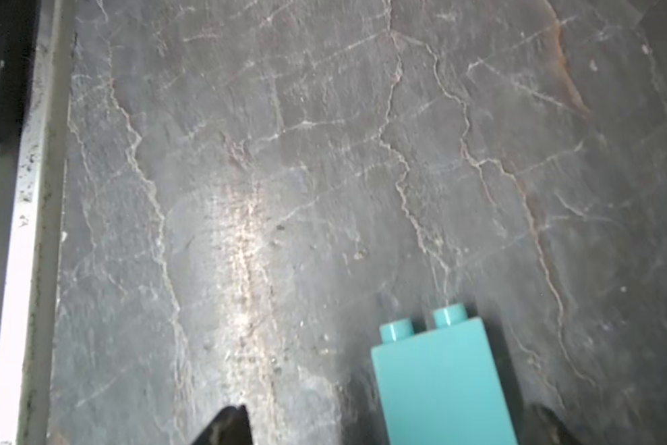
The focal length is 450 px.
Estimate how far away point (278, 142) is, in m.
0.158
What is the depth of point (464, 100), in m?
0.156
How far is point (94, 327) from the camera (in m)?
0.146
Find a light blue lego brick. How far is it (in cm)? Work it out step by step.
Position in the image: (452, 441)
Endpoints: (386, 425), (502, 392)
Size in pixels = √((502 - 386)² + (425 - 392)²) = 121 px
Physical size ≈ 3.1 cm
Distance from the camera = focal length × physical size / size in pixels = 450 × 3.1 / 121 = 11.5 cm
